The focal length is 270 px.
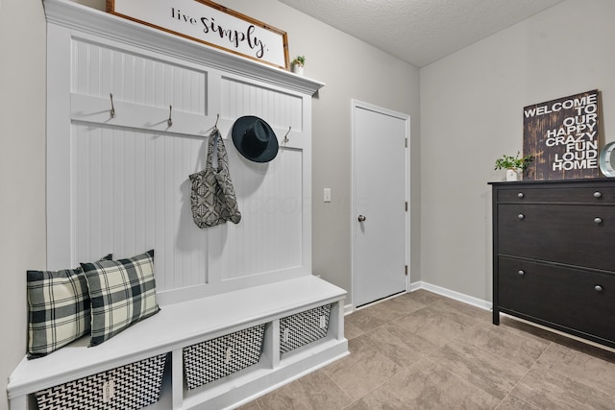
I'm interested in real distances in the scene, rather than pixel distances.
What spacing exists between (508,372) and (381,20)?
9.38ft

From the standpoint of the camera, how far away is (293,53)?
224 centimetres

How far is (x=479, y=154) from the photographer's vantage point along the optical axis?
2.72 m

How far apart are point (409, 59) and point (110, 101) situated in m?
2.96

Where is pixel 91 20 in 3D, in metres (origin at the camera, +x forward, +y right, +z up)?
(1.40, -1.13, 0.97)

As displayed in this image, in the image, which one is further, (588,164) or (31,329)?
(588,164)

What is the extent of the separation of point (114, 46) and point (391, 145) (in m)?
2.48

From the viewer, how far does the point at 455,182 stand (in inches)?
116

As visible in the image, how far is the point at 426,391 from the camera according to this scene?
1.56m

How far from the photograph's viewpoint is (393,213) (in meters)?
2.98

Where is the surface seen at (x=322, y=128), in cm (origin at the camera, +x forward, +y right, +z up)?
(240, 13, 69)

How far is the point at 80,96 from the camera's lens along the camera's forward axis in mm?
1408

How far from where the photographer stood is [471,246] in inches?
111

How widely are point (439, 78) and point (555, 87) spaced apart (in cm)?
112

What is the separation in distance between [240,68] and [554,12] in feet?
8.54

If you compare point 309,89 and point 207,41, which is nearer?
point 207,41

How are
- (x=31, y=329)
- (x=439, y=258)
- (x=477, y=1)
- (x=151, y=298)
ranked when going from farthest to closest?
(x=439, y=258), (x=477, y=1), (x=151, y=298), (x=31, y=329)

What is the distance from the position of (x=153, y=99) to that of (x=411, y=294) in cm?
309

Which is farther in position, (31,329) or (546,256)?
(546,256)

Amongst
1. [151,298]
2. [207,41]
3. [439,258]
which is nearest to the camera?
[151,298]

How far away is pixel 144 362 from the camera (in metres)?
1.27

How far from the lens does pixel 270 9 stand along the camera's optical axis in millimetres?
2096

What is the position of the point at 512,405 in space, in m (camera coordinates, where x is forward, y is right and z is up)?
(1.44, 1.11, -1.08)
